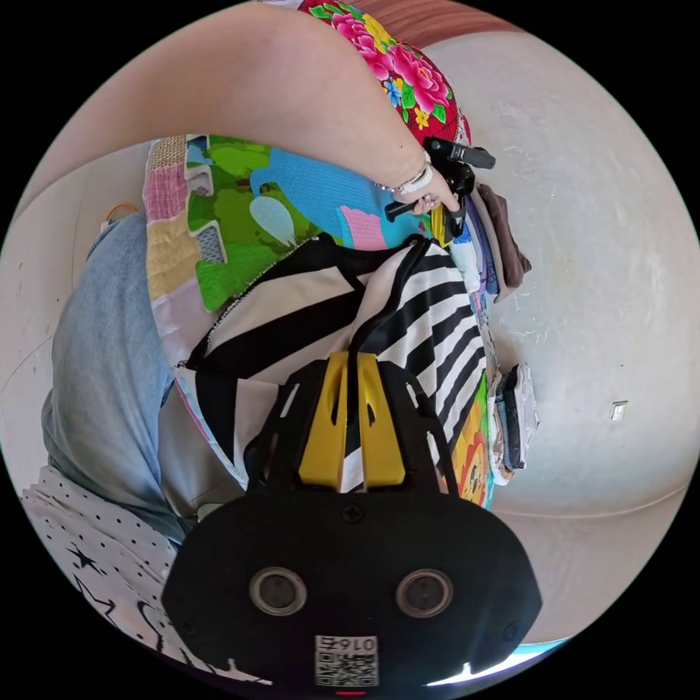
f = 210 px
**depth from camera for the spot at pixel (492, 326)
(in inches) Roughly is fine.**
35 in

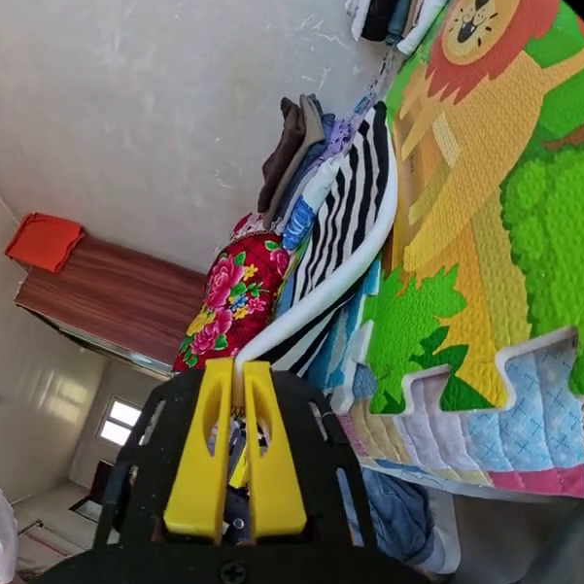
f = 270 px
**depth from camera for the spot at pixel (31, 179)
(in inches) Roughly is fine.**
54 in

